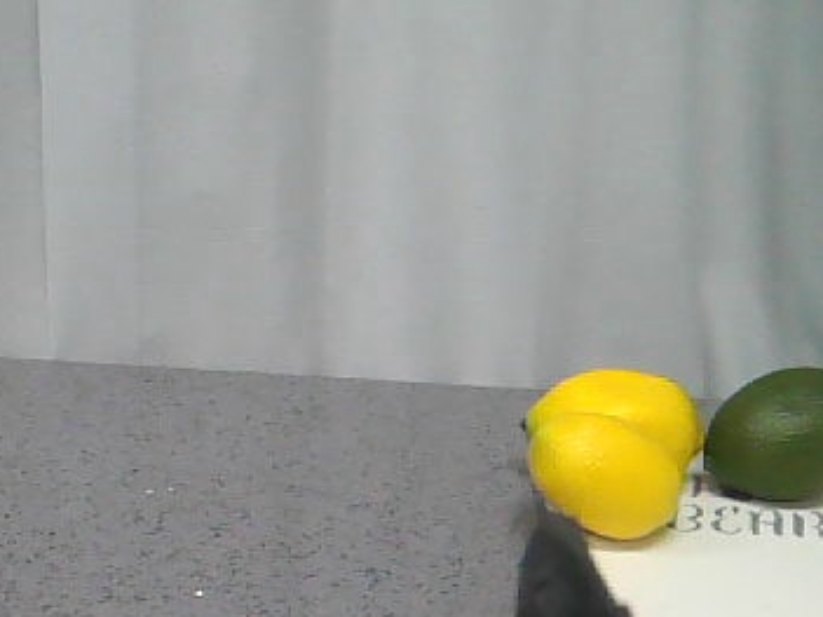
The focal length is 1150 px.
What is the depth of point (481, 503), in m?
0.603
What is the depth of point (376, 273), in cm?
73.3
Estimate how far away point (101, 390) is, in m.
0.729
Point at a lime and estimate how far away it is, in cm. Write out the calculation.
Location: (791, 430)
Edge pixels: (790, 369), (790, 505)
Span in pixels = 505 - 369 = 136 px
Actual span: about 7.0 cm
Depth = focal length * actual span / span in pixels = 1150 * 7.0 / 136 = 59.2 cm
